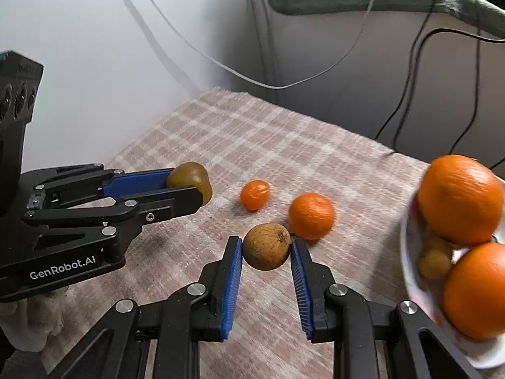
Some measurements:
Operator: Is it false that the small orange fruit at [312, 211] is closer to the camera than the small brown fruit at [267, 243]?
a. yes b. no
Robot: a
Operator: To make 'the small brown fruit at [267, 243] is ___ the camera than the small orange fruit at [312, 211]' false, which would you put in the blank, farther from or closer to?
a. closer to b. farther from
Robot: b
